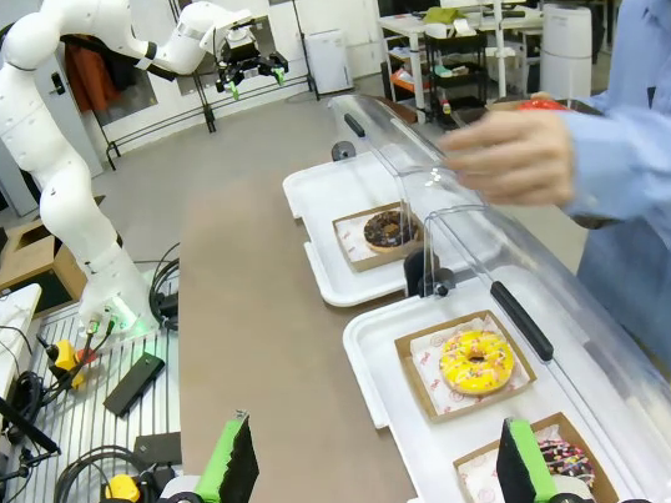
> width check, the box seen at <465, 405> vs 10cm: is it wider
yes
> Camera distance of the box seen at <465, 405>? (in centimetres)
53.5cm
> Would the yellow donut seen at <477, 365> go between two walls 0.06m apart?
no
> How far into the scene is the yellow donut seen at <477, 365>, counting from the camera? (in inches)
21.3in
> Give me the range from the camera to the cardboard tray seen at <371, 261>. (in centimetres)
72.5cm
